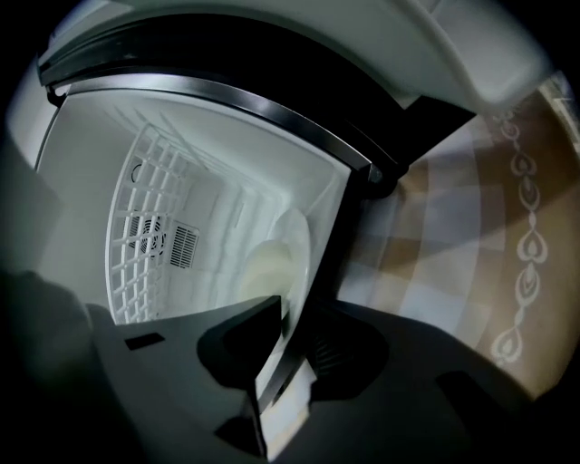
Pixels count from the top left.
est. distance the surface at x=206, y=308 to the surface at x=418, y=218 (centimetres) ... 39.9
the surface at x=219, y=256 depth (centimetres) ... 27.2
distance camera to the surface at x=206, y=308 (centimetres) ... 26.7
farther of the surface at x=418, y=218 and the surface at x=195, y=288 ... surface at x=195, y=288
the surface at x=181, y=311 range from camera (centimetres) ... 24.8
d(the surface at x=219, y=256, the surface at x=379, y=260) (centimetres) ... 28.6
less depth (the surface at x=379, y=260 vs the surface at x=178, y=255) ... surface at x=379, y=260
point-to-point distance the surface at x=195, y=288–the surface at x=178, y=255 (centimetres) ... 8.4
